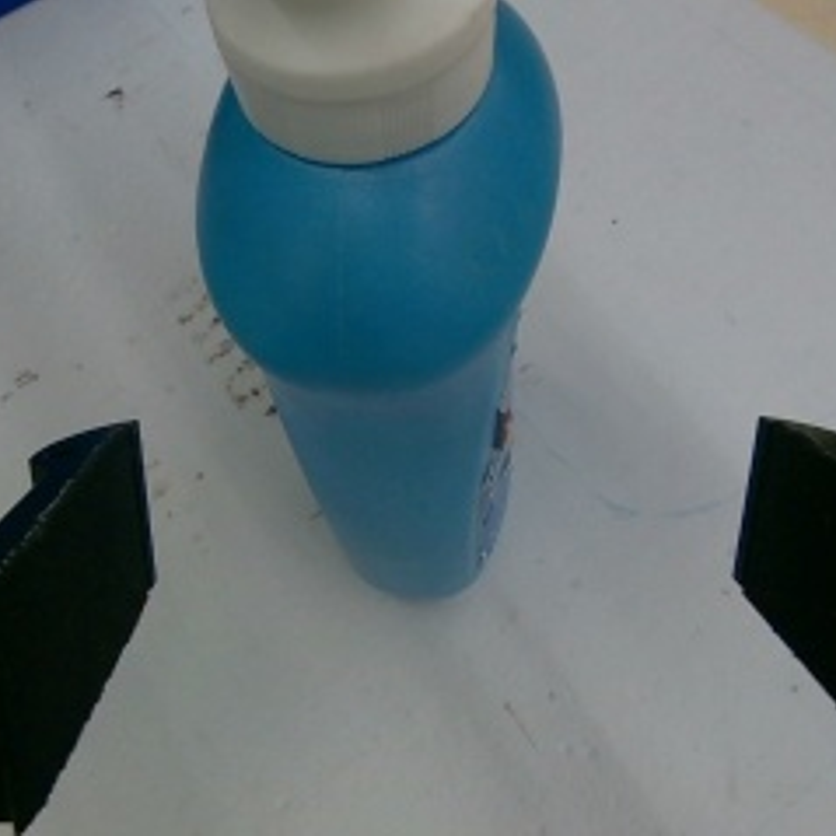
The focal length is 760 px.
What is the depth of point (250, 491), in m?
0.262
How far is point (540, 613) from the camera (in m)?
0.235
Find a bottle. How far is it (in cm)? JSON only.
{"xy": [383, 152], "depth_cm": 8.8}
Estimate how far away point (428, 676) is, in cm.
23.2
